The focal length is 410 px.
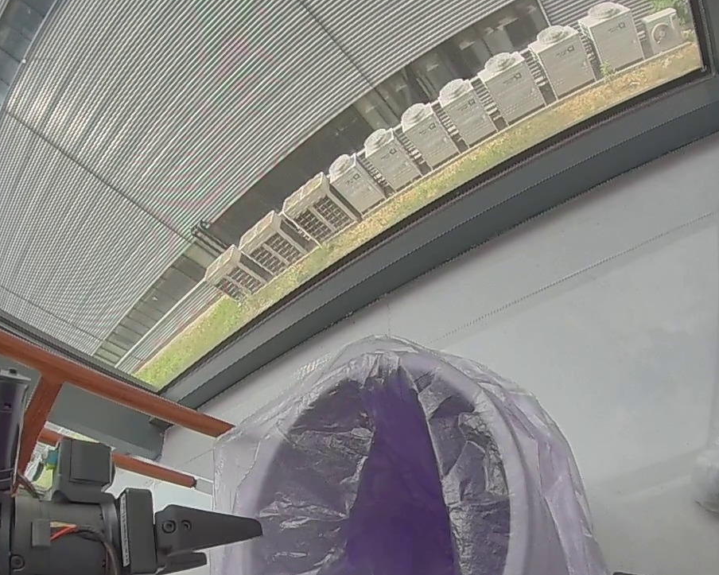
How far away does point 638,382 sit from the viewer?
14.17 inches

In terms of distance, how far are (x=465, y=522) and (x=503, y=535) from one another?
2.1 cm

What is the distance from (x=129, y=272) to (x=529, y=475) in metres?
0.83

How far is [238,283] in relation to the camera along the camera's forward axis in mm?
818

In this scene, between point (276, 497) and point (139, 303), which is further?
point (139, 303)

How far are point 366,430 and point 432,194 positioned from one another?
0.48 m

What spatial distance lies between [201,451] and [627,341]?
0.87 m

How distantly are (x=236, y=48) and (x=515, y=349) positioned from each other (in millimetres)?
529

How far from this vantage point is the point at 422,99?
0.57 metres

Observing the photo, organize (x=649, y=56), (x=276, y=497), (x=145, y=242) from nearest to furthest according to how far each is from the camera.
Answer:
1. (x=276, y=497)
2. (x=649, y=56)
3. (x=145, y=242)

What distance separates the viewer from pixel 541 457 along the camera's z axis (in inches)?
7.26

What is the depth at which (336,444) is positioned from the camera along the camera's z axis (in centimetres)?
30.1

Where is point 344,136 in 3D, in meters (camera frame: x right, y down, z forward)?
(-0.025, -0.223, 0.616)

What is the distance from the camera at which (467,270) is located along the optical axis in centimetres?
62.4

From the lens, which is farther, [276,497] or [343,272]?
[343,272]

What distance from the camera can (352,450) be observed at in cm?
29.9

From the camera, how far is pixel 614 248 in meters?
0.47

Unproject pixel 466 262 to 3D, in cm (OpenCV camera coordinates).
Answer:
(16.4, -4.1, 63.6)

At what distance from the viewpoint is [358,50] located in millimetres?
530

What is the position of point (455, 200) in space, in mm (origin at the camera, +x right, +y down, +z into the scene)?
(151, -144, 665)

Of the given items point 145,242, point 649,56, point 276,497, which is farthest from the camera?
point 145,242

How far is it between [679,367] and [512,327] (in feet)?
0.70

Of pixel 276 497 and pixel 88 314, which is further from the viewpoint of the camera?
pixel 88 314
